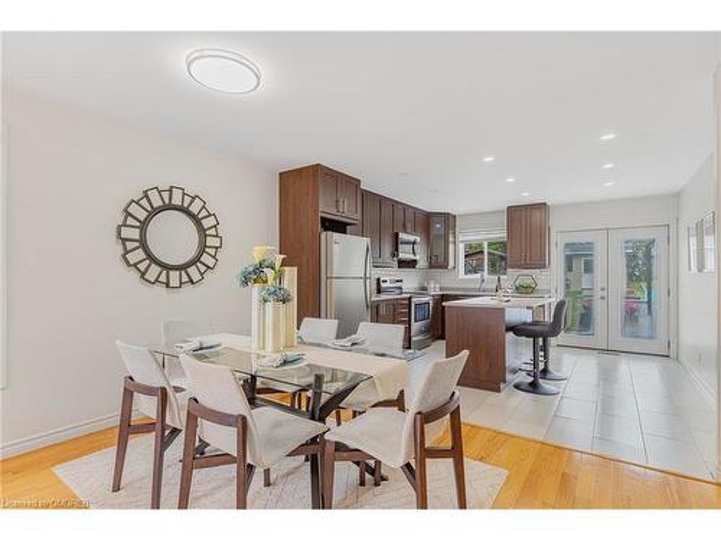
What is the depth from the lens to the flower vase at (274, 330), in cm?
220.7
